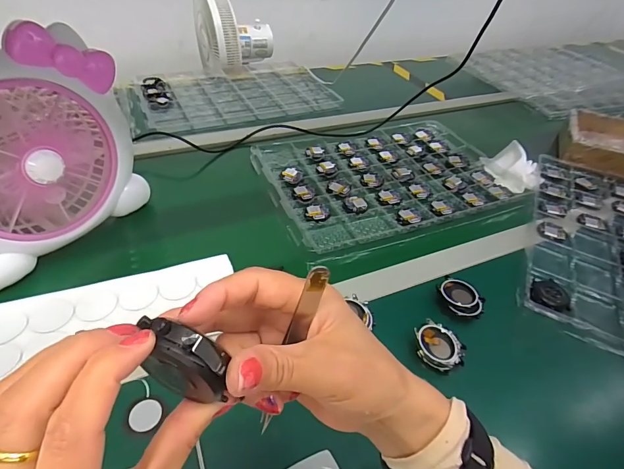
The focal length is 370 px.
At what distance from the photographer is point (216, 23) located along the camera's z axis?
39.89 inches

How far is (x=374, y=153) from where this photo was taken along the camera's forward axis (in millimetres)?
749

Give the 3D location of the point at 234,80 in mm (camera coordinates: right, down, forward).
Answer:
(-198, -393, 951)

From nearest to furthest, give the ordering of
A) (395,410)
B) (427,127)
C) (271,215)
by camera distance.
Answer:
(395,410) < (271,215) < (427,127)

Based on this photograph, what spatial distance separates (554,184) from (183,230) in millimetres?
687

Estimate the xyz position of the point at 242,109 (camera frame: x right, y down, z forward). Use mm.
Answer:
(-157, -282, 841)

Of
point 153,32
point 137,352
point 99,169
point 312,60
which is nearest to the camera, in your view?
point 137,352

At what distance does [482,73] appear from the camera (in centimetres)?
101.3

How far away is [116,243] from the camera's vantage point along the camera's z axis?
0.580m

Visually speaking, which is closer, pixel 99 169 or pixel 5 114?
pixel 5 114

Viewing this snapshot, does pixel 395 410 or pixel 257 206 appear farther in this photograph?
pixel 257 206

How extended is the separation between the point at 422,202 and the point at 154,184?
468mm

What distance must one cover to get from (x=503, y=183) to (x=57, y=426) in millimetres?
744

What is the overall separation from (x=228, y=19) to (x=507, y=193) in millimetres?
886

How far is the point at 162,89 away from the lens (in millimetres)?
886

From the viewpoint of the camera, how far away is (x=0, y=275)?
1.474ft

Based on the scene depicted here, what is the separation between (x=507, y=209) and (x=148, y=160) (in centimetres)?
64.2

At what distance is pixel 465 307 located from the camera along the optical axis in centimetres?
45.3

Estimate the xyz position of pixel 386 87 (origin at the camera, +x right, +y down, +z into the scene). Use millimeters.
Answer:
(200, -394, 997)

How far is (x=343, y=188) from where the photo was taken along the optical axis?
65.4cm

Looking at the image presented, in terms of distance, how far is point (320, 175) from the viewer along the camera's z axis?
68.0 centimetres

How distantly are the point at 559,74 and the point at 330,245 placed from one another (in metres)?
0.943

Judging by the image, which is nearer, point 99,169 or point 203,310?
point 203,310
